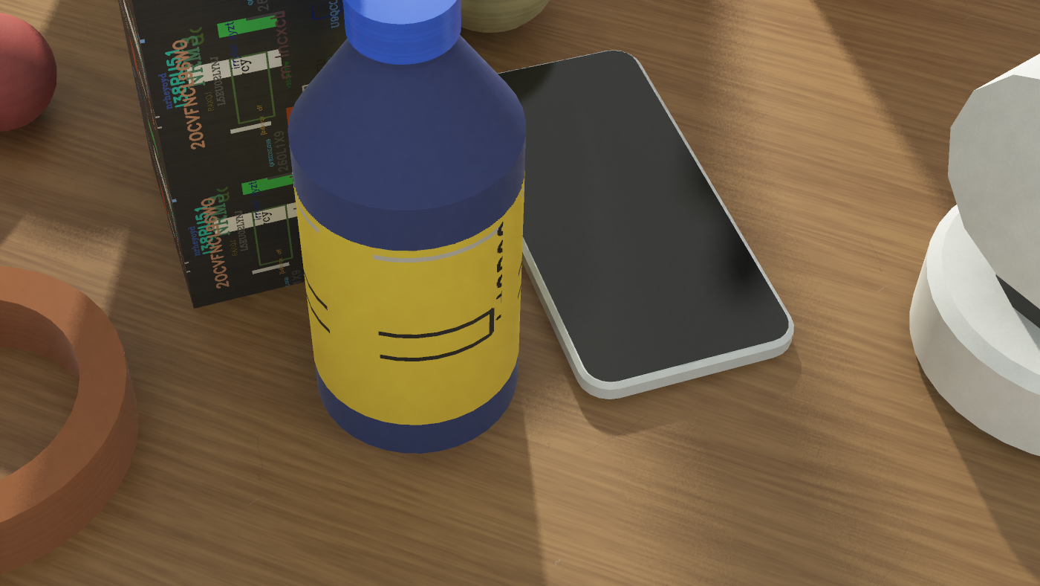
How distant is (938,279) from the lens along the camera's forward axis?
0.505 m

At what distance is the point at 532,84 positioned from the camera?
1.973ft

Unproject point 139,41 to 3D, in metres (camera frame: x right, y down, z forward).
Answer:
(-0.108, -0.072, 0.452)

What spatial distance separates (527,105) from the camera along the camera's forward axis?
59.3 centimetres

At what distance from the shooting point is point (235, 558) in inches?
18.53

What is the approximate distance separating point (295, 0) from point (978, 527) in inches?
10.15

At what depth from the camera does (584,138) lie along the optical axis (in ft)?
1.910

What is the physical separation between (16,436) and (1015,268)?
310 mm

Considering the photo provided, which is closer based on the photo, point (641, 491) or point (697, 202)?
point (641, 491)

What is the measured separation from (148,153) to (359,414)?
0.156 meters

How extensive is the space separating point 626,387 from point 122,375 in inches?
6.18

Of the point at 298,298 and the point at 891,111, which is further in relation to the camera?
the point at 891,111

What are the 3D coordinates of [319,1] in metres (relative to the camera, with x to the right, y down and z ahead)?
(-0.058, -0.084, 0.459)

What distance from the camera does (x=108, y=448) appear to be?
47.2 cm

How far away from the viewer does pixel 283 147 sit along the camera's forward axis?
19.48 inches

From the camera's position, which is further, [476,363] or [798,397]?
[798,397]

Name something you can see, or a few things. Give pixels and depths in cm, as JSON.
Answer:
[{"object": "phone", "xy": [633, 235], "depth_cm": 55.0}]

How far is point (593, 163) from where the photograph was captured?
0.573 meters
